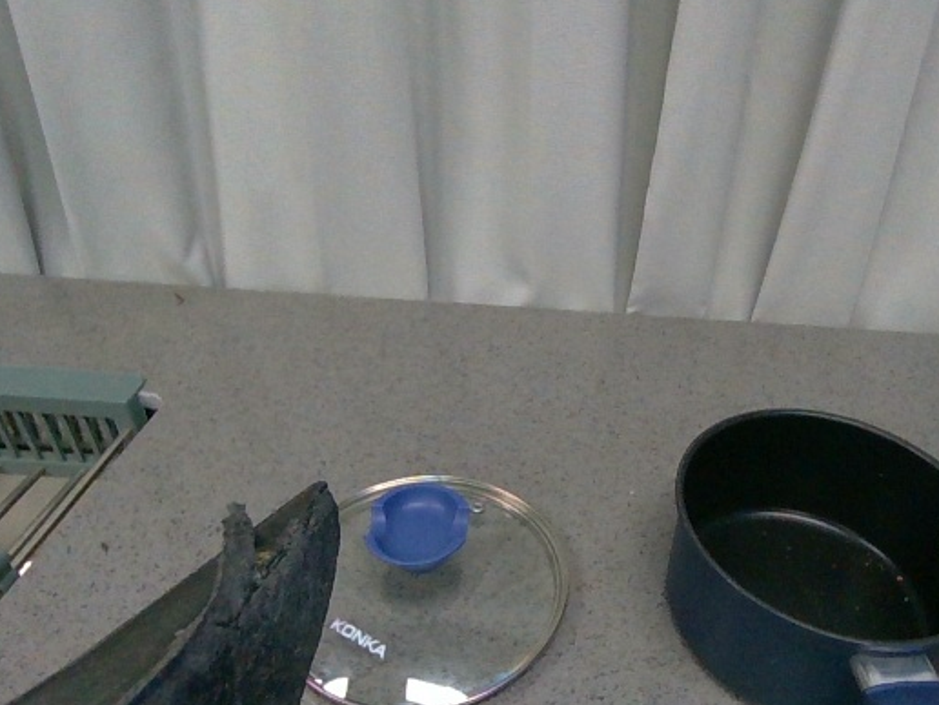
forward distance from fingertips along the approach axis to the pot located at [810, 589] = 24 centimetres
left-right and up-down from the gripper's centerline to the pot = 14 centimetres right / 26 centimetres down
